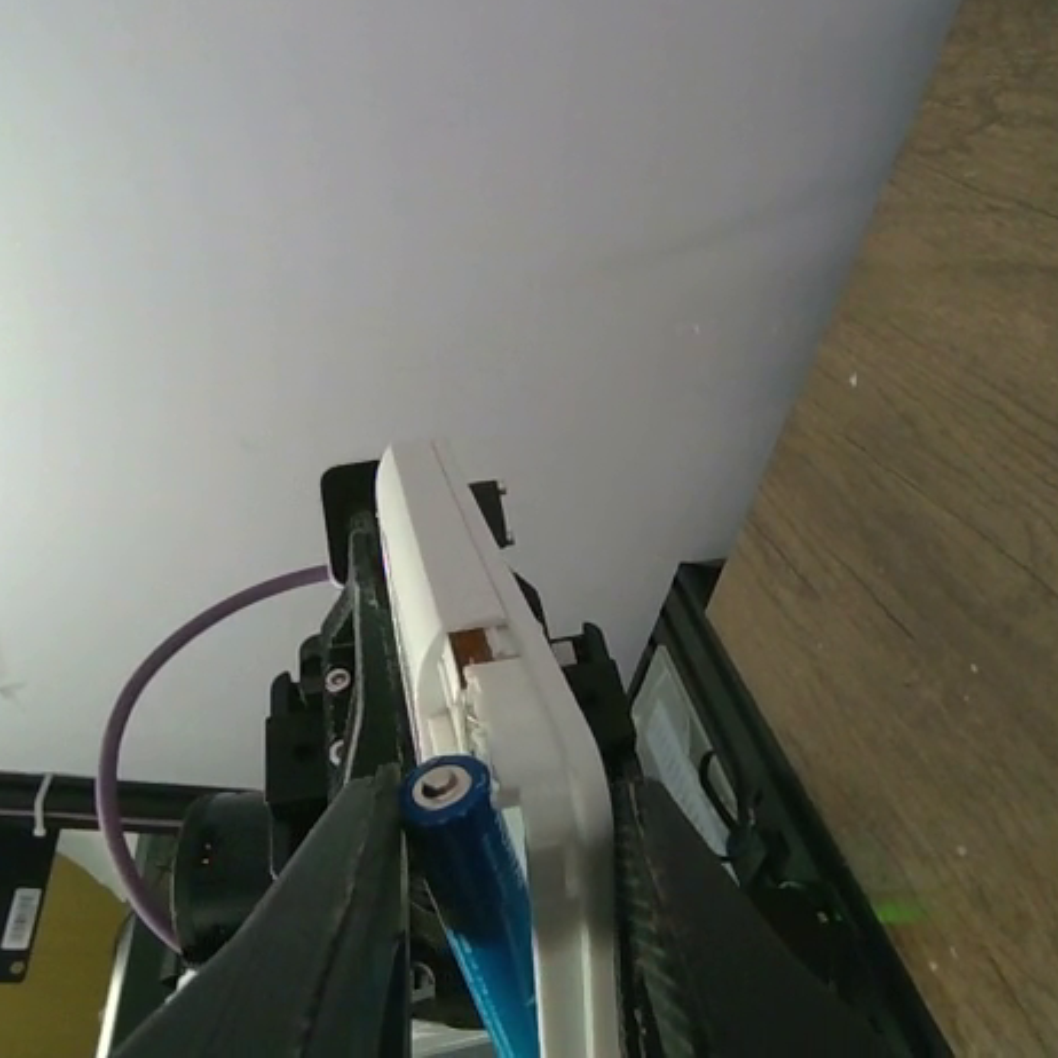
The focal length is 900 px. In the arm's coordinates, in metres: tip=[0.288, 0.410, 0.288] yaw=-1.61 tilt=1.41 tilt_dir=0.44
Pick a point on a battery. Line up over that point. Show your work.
Battery: pixel (479, 898)
Going straight down, the gripper lands at: (548, 830)
Error right in the image: about -0.003 m
Error up in the image: about -0.007 m
Image right, in the arm's axes = (cos(yaw), sin(yaw)) = (cos(-1.61), sin(-1.61)) = (-0.039, -0.999)
Image up, in the arm's axes = (-sin(yaw), cos(yaw)) = (0.999, -0.039)
Move = error right * image right + error up * image up = -0.003 * (-0.039, -0.999) + (-0.007) * (0.999, -0.039) = (-0.007, 0.003) m
Target = tip + move = (0.288, 0.410) + (-0.007, 0.003) = (0.281, 0.413) m
Distance to move = sqrt((-0.007)^2 + 0.003^2) = 0.008 m
Lined up already (within 0.02 m)? 0.008 < 0.02, so yes
